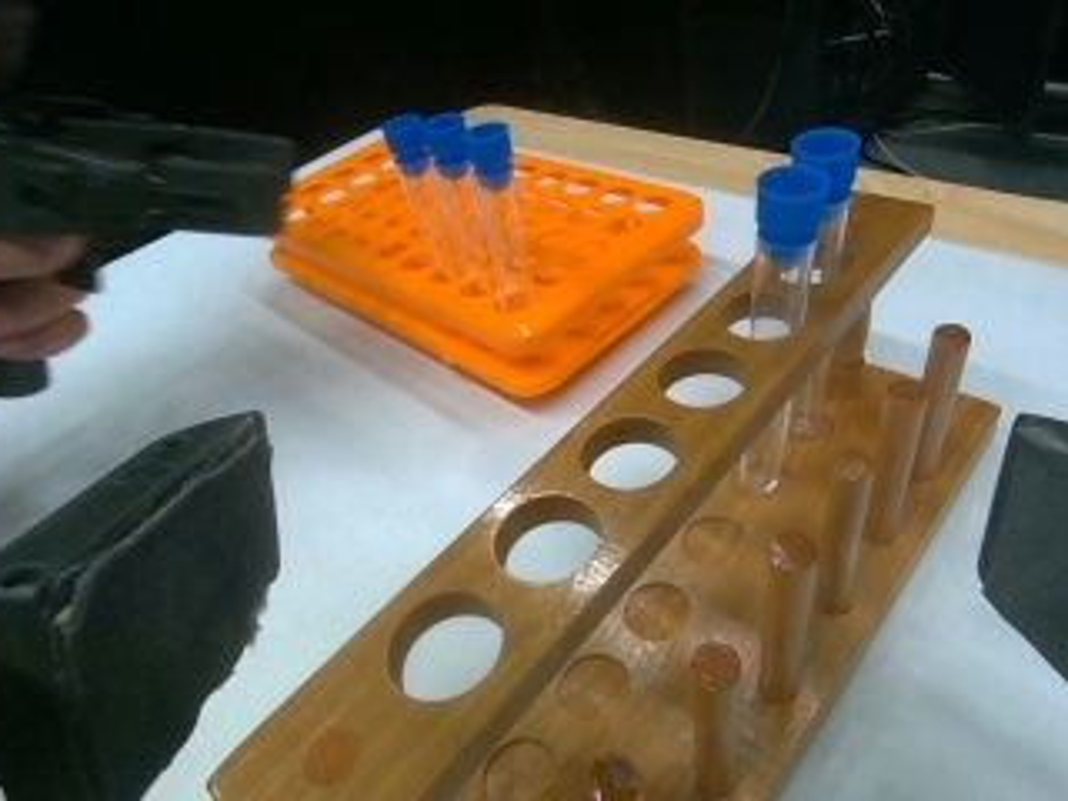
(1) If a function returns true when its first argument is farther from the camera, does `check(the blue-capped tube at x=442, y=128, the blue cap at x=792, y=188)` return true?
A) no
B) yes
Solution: B
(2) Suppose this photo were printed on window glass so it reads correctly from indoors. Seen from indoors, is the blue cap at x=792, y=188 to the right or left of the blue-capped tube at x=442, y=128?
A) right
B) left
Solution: A
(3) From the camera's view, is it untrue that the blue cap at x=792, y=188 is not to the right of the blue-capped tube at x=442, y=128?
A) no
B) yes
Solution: B
